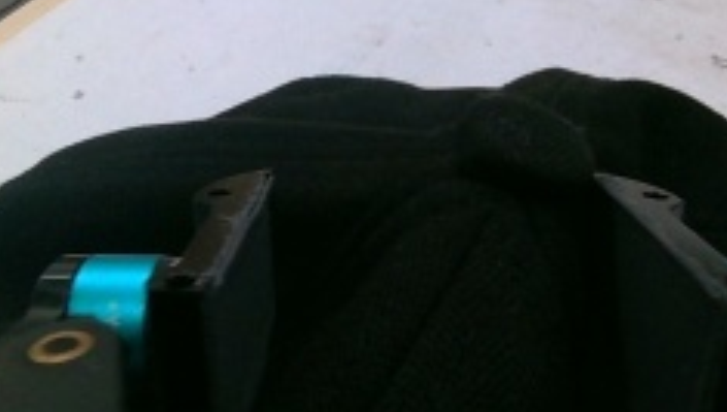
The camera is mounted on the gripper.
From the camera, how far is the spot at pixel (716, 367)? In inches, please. around 2.9 in
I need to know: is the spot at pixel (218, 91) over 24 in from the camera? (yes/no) no
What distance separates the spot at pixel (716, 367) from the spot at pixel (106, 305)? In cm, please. around 6.8 cm
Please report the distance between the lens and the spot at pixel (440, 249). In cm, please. around 11.0 cm
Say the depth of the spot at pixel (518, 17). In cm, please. around 29.0 cm
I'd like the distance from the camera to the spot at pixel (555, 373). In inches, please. around 3.6 in
